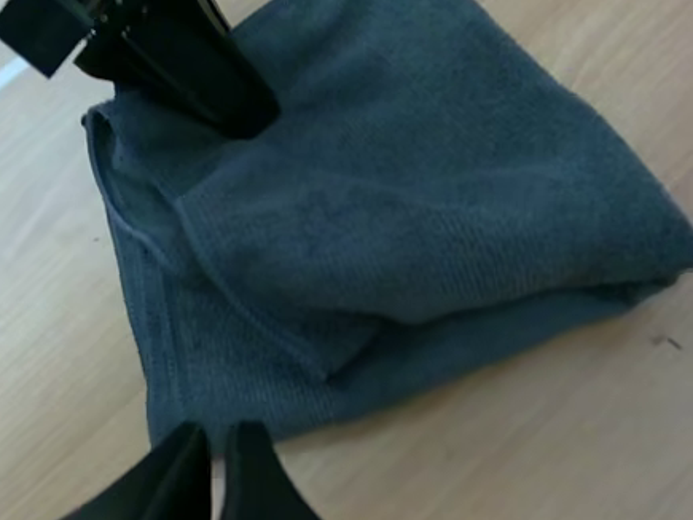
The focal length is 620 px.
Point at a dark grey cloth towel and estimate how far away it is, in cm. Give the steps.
Location: (438, 211)
Edges: (122, 273), (572, 94)
Apparent size = √((572 - 122)² + (273 - 94)²) = 484 px
True size ≈ 17.3 cm
Depth = focal length · true size / apparent size = 620 · 17.3 / 484 = 22.2 cm
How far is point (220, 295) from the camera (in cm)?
21.6
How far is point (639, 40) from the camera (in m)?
0.264
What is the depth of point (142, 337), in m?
0.224
